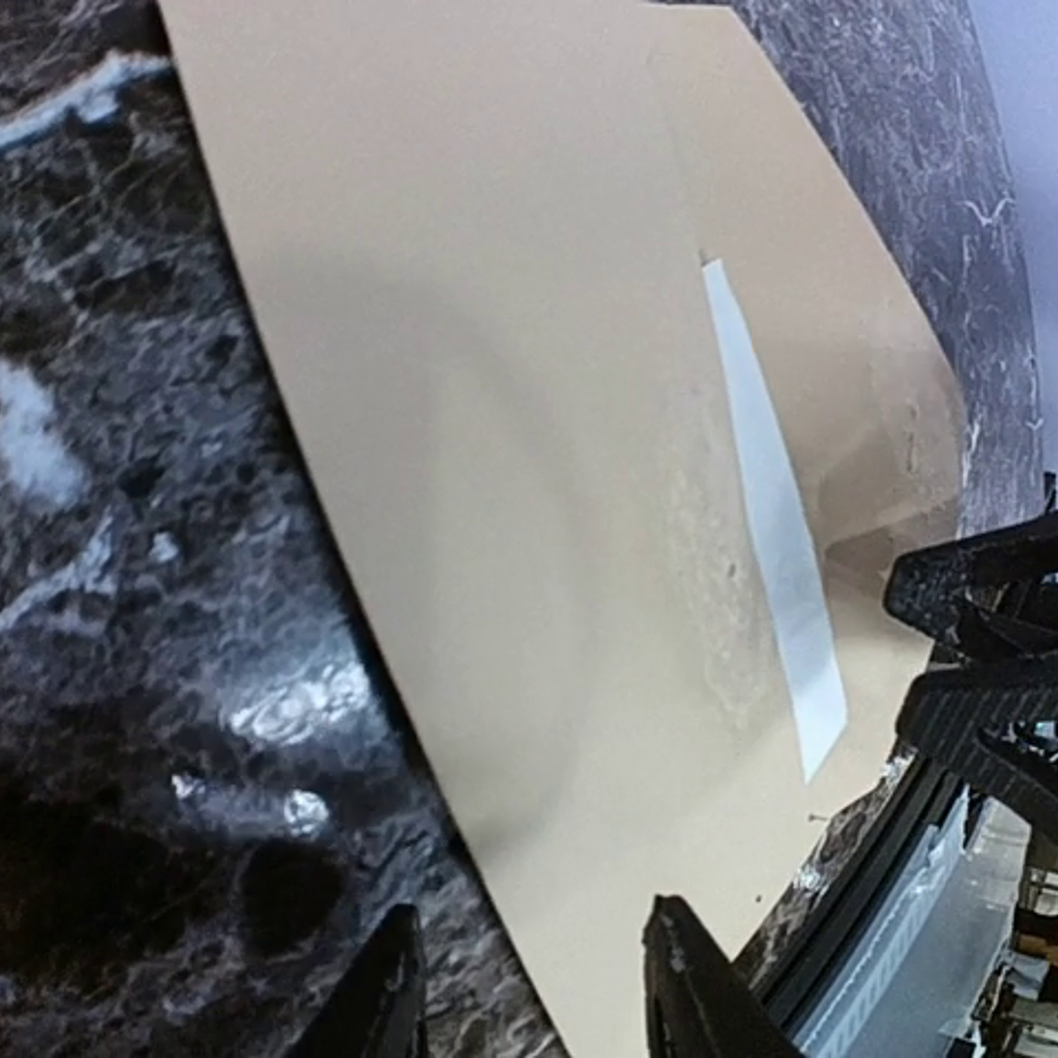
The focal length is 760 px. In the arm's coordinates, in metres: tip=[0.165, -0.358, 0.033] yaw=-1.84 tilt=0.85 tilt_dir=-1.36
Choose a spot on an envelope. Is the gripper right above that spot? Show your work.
Envelope: pixel (479, 199)
Where the gripper would land: (440, 879)
Gap right in the image ≈ 0.008 m
Gap up in the image ≈ 0.102 m
Image right, in the arm's axes = (cos(yaw), sin(yaw)) = (cos(-1.84), sin(-1.84)) = (-0.266, -0.964)
Image up, in the arm's axes = (-sin(yaw), cos(yaw)) = (0.964, -0.266)
Move = gap right × image right + gap up × image up = 0.008 × (-0.266, -0.964) + 0.102 × (0.964, -0.266) = (0.096, -0.035) m
Target = tip + move = (0.165, -0.358) + (0.096, -0.035) = (0.261, -0.393) m
Length of the move = √(0.096² + (-0.035)²) = 0.102 m
Lined up (within 0.02 m)? 0.102 ≥ 0.02, so no
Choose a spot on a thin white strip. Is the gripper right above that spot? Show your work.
Thin white strip: pixel (787, 560)
Where the gripper would land: (440, 879)
Gap right in the image ≈ 0.095 m
Gap up in the image ≈ 0.042 m
Image right, in the arm's axes = (cos(yaw), sin(yaw)) = (cos(-1.84), sin(-1.84)) = (-0.266, -0.964)
Image up, in the arm's axes = (-sin(yaw), cos(yaw)) = (0.964, -0.266)
Move = gap right × image right + gap up × image up = 0.095 × (-0.266, -0.964) + 0.042 × (0.964, -0.266) = (0.015, -0.103) m
Target = tip + move = (0.165, -0.358) + (0.015, -0.103) = (0.180, -0.461) m
Length of the move = √(0.015² + (-0.103)²) = 0.104 m
Lined up (within 0.02 m)? 0.104 ≥ 0.02, so no
